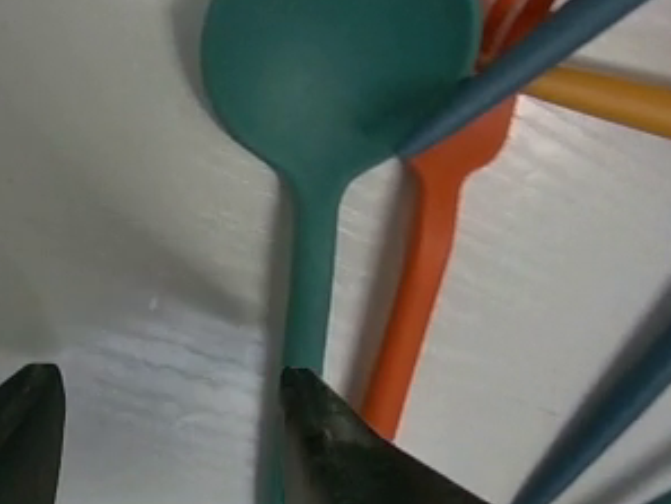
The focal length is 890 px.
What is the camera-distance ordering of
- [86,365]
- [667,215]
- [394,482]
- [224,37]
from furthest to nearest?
1. [667,215]
2. [86,365]
3. [224,37]
4. [394,482]

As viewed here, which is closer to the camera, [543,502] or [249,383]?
[249,383]

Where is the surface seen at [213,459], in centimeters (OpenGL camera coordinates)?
(-2.4, -4.0, -16.9)

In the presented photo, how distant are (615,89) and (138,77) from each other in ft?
0.251

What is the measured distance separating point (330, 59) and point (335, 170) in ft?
0.062

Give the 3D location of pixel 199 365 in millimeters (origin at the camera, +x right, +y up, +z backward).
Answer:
(-25, -21, -160)

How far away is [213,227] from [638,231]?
0.080 metres

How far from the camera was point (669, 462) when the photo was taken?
0.199 m

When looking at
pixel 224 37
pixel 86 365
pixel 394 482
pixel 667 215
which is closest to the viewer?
pixel 394 482

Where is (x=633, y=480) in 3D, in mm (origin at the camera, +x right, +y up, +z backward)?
(63, -49, -198)

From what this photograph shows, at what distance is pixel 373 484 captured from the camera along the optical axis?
3.67 inches

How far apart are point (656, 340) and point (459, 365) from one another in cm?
4.0

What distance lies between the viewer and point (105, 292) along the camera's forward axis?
15.0cm

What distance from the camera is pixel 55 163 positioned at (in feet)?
0.457

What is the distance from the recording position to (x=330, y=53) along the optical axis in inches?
5.34

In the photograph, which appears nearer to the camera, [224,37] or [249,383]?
[224,37]

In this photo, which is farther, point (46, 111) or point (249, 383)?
point (249, 383)

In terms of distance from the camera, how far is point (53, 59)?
0.437ft

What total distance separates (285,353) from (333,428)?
0.164 ft

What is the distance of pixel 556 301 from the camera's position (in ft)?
0.575

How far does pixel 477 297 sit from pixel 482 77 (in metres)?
0.047

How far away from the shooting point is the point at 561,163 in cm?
16.4

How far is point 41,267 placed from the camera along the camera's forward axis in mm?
145
